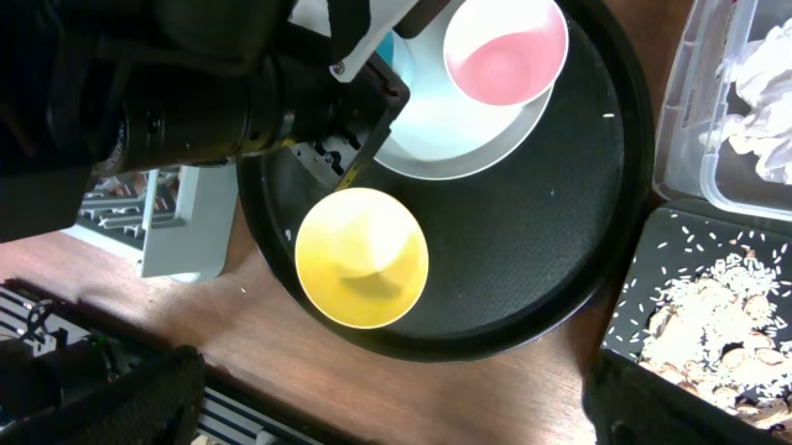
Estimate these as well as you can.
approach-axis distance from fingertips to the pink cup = 10.9 inches
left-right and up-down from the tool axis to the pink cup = 3.5 inches right, then 2.9 inches up
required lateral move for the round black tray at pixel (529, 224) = Right
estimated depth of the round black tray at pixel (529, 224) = 13.7 inches
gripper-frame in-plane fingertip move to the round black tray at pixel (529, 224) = 4.6 inches right, then 3.0 inches down
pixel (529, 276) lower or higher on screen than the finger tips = Higher
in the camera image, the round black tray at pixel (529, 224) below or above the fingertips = Above
